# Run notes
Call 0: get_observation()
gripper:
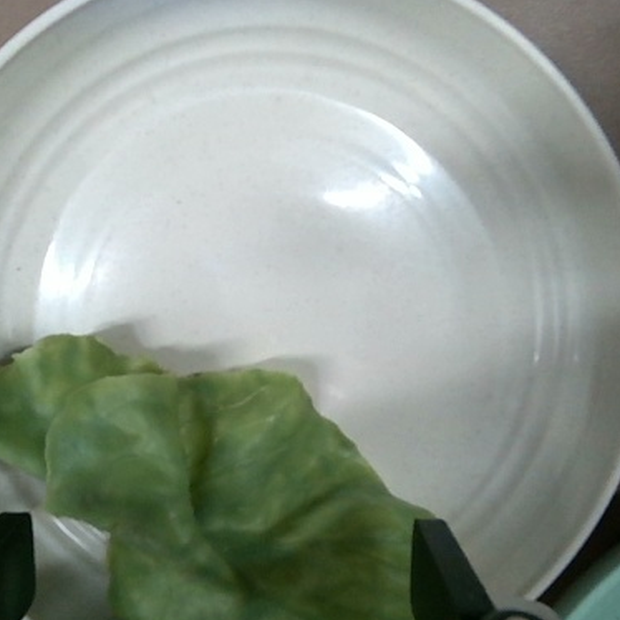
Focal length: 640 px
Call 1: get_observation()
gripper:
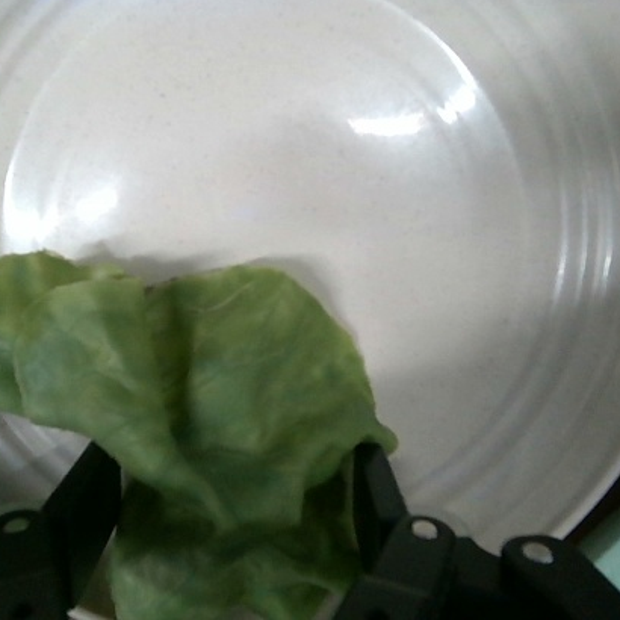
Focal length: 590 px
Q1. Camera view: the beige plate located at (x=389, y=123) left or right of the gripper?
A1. Right.

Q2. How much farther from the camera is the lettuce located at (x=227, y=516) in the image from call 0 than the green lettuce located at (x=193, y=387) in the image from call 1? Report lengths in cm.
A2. 3.6 centimeters.

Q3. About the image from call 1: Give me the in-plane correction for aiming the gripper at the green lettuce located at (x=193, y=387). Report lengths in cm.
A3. Left 0.6 centimeters, up 3.9 centimeters.

